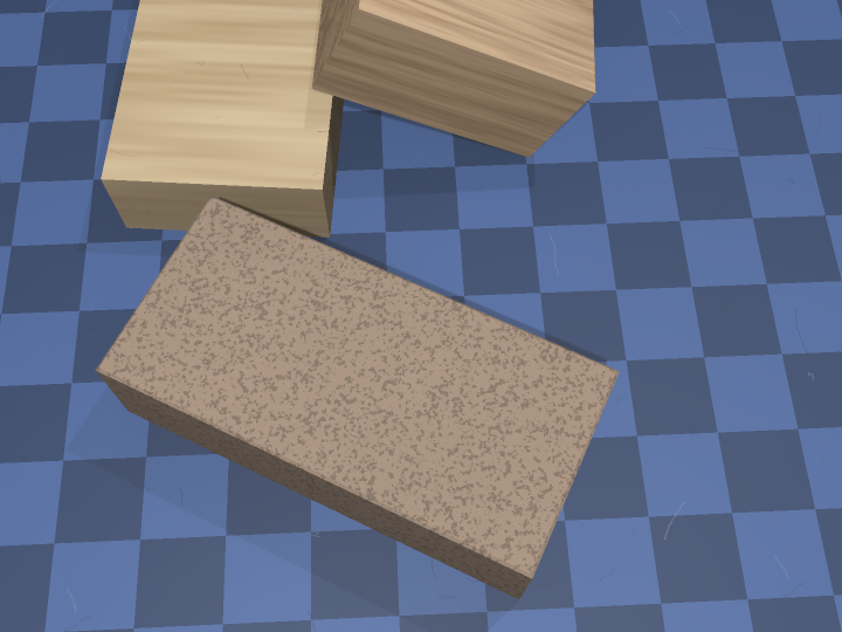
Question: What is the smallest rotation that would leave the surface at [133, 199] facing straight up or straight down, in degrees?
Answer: 90 deg

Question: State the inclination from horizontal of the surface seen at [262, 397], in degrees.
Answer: 0 deg

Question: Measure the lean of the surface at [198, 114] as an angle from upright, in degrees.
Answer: 90 deg

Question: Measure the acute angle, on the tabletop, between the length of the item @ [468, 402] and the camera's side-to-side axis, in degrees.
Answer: 25 deg

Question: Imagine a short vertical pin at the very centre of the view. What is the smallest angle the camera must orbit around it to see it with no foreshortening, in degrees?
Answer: 65 deg

